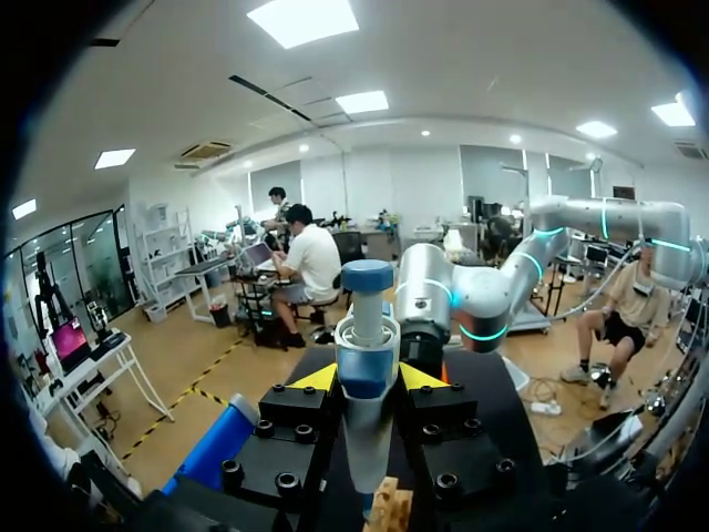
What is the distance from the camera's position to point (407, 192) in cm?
487.1

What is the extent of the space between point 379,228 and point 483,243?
2144 mm

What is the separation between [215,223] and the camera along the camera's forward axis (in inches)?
184.88

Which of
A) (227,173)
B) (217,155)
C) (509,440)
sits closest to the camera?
(509,440)

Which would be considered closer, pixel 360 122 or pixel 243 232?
pixel 243 232

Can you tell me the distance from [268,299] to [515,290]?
256.6 centimetres

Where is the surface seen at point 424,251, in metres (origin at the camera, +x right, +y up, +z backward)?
(0.110, 0.048, -0.425)

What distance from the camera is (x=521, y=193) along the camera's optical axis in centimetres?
442.4

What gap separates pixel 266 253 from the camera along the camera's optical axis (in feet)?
7.611

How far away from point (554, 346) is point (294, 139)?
453.4cm

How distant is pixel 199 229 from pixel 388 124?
439.9cm

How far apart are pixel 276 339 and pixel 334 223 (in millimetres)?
2804

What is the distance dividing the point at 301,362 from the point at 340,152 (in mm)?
5181

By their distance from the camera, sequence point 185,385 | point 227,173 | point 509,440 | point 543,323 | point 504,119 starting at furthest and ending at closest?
point 227,173, point 504,119, point 543,323, point 185,385, point 509,440

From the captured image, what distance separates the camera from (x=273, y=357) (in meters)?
2.003

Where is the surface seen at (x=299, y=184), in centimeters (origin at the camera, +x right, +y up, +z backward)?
(-159.1, 224.4, -525.2)

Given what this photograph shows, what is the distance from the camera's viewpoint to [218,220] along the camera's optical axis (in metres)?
4.800

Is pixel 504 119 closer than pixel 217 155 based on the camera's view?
Yes

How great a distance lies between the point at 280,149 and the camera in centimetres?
378.6

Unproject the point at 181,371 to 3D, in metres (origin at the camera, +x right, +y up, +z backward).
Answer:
(-1.838, -0.948, -1.671)

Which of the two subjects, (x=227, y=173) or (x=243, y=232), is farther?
(x=227, y=173)

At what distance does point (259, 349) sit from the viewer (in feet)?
6.985

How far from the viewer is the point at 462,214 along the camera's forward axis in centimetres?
485.7
